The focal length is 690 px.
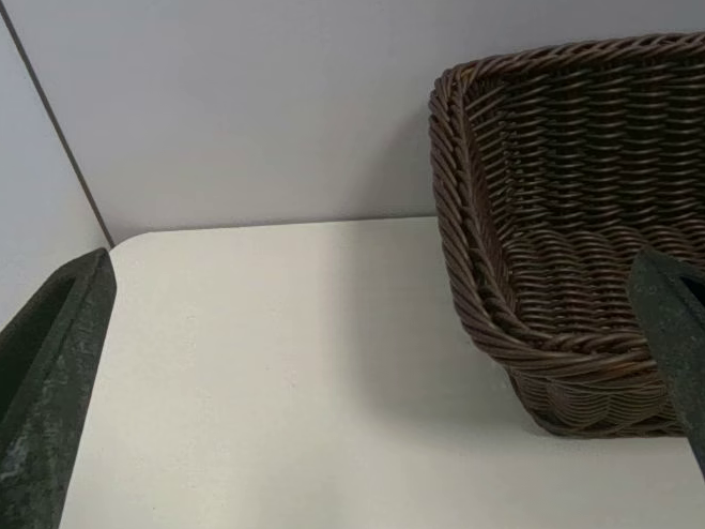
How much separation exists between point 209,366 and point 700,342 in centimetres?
30.2

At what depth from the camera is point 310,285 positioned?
0.407 metres

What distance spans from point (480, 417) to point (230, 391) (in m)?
0.127

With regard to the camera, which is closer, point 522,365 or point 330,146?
point 522,365

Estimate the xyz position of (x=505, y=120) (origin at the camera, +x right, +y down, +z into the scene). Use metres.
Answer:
(0.079, -0.075, 0.368)

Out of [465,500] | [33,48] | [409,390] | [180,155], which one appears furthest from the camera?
[180,155]

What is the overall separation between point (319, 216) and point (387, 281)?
0.072 metres

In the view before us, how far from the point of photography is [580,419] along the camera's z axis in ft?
0.946

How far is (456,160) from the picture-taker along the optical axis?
1.004 ft

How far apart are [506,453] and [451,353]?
6.2 cm

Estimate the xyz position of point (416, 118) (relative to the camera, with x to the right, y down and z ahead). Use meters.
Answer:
(0.035, -0.081, 0.392)

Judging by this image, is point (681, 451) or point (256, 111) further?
point (256, 111)

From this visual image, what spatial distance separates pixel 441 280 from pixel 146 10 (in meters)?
0.215

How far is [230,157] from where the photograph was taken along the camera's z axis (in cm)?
41.7

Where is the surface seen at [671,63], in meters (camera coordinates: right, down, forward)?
(0.155, -0.097, 0.348)

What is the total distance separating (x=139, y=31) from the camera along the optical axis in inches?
14.29

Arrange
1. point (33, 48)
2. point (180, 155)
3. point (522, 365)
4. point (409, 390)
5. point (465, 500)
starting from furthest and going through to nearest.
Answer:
1. point (180, 155)
2. point (33, 48)
3. point (409, 390)
4. point (465, 500)
5. point (522, 365)

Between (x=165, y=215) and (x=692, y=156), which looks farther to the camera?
(x=165, y=215)

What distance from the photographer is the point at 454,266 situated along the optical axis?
25.8cm

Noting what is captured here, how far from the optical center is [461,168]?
0.992 feet

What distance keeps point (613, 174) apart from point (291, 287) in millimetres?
189

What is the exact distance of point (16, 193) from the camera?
36.6 centimetres

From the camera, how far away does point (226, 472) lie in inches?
12.62
